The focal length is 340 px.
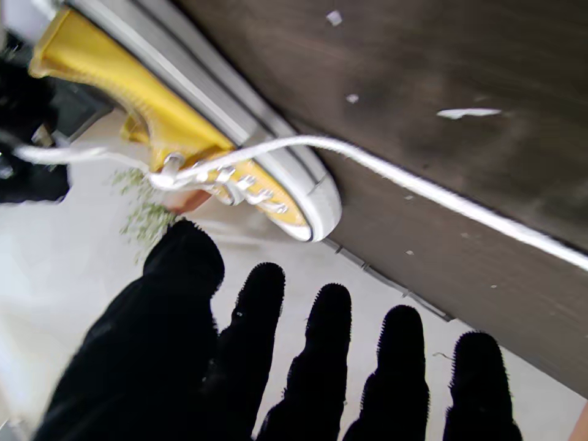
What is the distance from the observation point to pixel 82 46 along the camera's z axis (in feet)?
0.49

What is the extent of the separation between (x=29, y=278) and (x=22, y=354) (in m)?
0.13

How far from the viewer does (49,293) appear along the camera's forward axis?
572 millimetres

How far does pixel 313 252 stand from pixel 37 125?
395mm

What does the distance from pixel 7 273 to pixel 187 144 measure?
25.13 inches

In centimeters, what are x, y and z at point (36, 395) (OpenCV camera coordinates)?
(-40.7, 27.7, 50.7)

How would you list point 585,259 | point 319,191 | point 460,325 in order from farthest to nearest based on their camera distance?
point 460,325, point 319,191, point 585,259

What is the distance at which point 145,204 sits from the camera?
0.63 meters

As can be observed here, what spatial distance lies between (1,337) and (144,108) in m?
0.62

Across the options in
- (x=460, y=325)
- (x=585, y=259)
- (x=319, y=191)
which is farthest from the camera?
(x=460, y=325)

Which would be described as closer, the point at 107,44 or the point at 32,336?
the point at 107,44

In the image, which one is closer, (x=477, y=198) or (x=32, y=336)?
(x=477, y=198)

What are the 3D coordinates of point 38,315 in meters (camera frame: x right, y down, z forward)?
(-0.437, 0.163, 0.558)

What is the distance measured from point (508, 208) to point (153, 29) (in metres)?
0.18

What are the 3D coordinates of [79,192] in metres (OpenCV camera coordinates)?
(-0.422, -0.055, 0.658)

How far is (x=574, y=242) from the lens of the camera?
145mm

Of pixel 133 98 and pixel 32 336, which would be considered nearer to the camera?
pixel 133 98

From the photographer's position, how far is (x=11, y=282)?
593 millimetres

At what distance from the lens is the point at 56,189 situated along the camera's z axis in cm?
22.5

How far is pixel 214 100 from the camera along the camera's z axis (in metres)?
0.17

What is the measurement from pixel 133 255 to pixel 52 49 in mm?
493

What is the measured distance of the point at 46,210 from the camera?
0.65 m

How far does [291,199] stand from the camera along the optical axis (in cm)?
22.9
